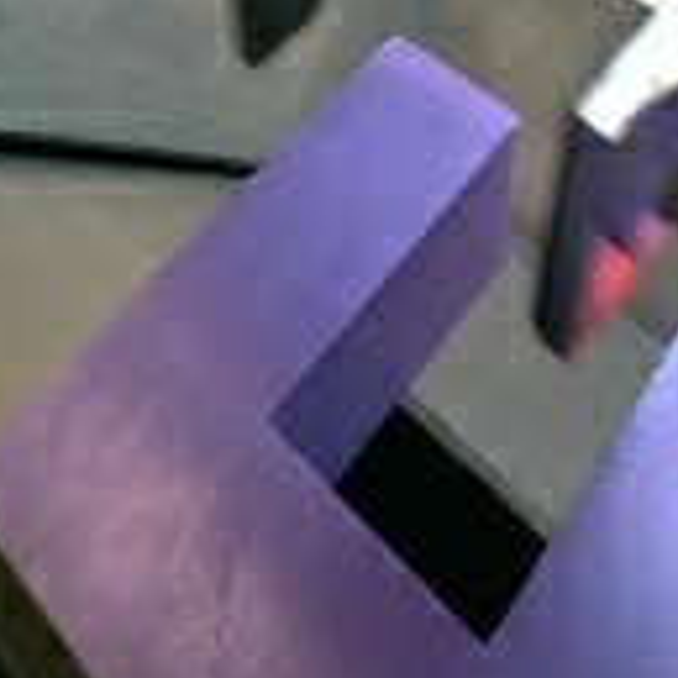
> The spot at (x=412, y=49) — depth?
Seen from the camera, the spot at (x=412, y=49) lies at a depth of 16.2 cm.
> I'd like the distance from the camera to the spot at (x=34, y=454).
From the viewpoint of this photo, the spot at (x=34, y=454) is 12.0 cm away.
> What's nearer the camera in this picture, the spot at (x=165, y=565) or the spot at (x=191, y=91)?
In the comparison between the spot at (x=165, y=565) and the spot at (x=191, y=91), the closer to the camera is the spot at (x=165, y=565).
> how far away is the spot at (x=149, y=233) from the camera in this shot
In camera coordinates, the spot at (x=149, y=233) has a depth of 30.2 cm.
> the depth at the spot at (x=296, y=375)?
In this image, the depth of the spot at (x=296, y=375) is roughly 12.3 cm.
